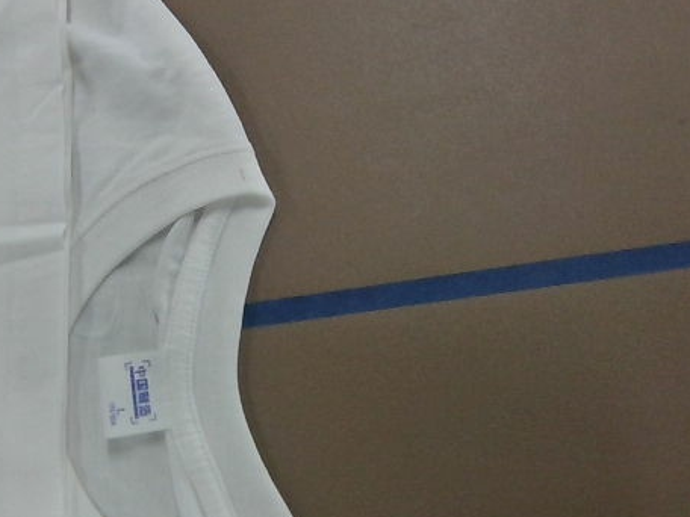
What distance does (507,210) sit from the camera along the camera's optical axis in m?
0.28

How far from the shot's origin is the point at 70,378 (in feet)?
0.88

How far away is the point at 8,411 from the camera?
266 mm

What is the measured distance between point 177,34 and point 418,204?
131 millimetres

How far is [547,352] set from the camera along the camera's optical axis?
0.26 metres

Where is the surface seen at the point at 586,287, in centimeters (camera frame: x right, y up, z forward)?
(8.9, -1.1, 26.6)

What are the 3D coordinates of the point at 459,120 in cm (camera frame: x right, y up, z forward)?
(4.6, 5.6, 28.6)

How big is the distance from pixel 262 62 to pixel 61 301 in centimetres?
13.1

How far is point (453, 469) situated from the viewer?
0.25 metres

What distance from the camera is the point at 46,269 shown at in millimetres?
281

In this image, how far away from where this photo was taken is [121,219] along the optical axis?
284 millimetres

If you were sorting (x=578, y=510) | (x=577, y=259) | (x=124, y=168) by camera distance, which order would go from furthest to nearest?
(x=124, y=168) → (x=577, y=259) → (x=578, y=510)

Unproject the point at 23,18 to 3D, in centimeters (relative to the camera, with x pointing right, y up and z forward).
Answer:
(-14.9, 11.1, 31.3)

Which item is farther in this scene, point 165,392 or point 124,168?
point 124,168

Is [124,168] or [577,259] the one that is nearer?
[577,259]

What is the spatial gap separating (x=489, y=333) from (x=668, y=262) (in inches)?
2.77

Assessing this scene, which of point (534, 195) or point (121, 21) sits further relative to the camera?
point (121, 21)

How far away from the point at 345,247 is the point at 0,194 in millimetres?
151

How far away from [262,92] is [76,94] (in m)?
0.08

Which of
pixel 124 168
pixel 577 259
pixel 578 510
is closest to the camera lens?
pixel 578 510

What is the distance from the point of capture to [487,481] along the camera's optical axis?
0.25 metres

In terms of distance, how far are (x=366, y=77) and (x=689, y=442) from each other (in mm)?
182

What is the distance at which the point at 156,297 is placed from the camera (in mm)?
273
